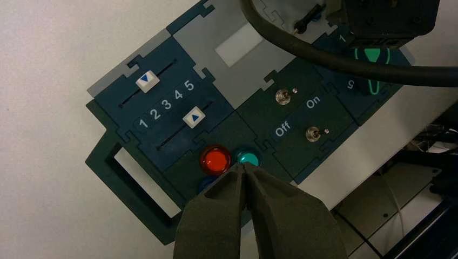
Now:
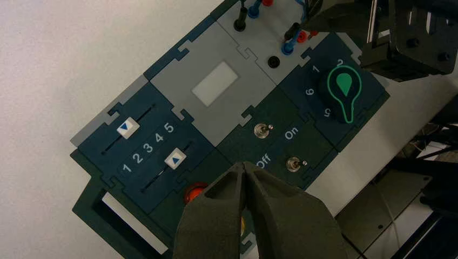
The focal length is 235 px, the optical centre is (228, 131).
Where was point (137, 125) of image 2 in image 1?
[157, 80]
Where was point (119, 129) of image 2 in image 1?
[138, 81]
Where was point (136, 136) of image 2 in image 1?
[155, 91]
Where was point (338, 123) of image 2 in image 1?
[362, 95]
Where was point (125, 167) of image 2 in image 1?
[141, 122]
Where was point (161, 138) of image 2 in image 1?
[180, 95]
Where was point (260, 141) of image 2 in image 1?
[281, 107]
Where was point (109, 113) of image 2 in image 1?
[129, 65]
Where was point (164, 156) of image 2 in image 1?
[183, 114]
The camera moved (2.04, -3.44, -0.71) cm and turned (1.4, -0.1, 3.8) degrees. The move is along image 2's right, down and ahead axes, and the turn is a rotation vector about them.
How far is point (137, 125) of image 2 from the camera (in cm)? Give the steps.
Same point in image 1: (157, 80)
Lens distortion: small
Without the rotation = (157, 80) rotated by (-1.4, 0.1, -3.8) degrees = (155, 91)
Disparity in y = 91 - 125 = -34 px
Pixels from centre = 91 - 131 = -40 px
Depth = (focal length * move down - pixels from centre * move ahead) / disparity = (235 * (-3.44) - (-40) * (-0.71)) / (-34) = (-808.4 - 28.4) / (-34) = -836.8 / (-34) = 24.6 cm
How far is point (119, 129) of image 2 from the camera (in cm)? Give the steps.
Same point in image 1: (138, 81)
Lens distortion: small
Without the rotation = (138, 81) rotated by (-1.4, 0.1, -3.8) degrees = (136, 93)
Disparity in y = 93 - 129 = -36 px
Pixels from centre = 93 - 131 = -38 px
Depth = (focal length * move down - pixels from centre * move ahead) / disparity = (235 * (-3.44) - (-38) * (-0.71)) / (-36) = (-808.4 - 26.98) / (-36) = -835.38 / (-36) = 23.2 cm
